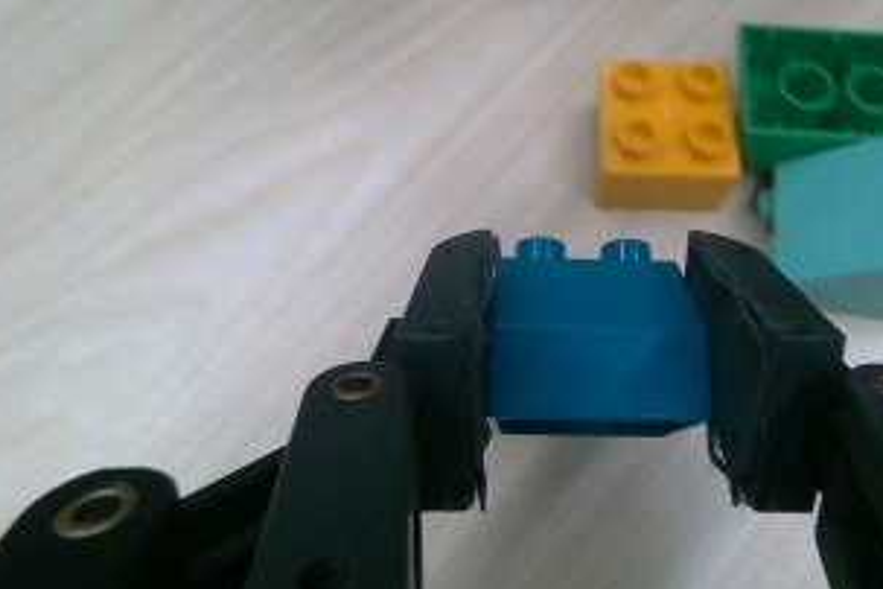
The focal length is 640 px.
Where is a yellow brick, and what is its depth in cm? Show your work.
Location: (671, 158)
Edge pixels: (670, 65), (670, 208)
Size in the image = 208 - 65 = 143 px
True size ≈ 3.5 cm
Distance = focal length · true size / size in the image = 640 · 3.5 / 143 = 15.7 cm
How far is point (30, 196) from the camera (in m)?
0.166
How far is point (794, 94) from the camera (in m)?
0.156
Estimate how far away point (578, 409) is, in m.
0.090
